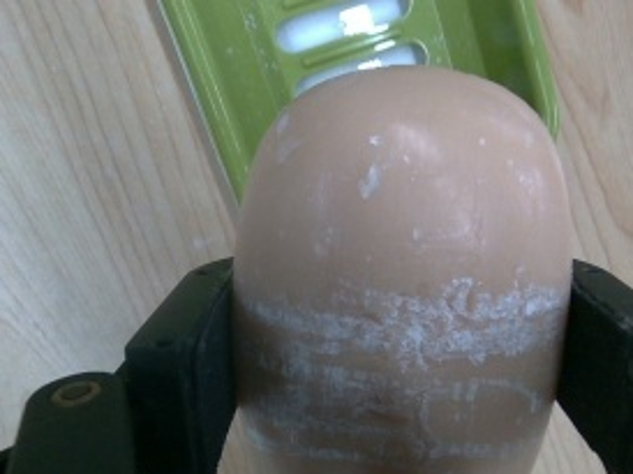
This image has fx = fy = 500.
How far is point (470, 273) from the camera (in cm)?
6.5
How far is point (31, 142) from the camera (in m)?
0.15
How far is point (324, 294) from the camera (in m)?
0.07
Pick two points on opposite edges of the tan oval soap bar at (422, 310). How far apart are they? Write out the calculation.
Physical size ≈ 4.9 cm
Edge pixels: (236, 310), (567, 310)
Apparent size = 567 - 236 = 331 px
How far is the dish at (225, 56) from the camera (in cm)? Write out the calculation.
Physical size ≈ 8.9 cm
Edge pixels: (197, 101), (539, 30)
Apparent size = sqrt((539 - 197)^2 + (101 - 30)^2) = 349 px
Depth = focal length * physical size / apparent size = 500 * 8.9 / 349 = 12.8 cm
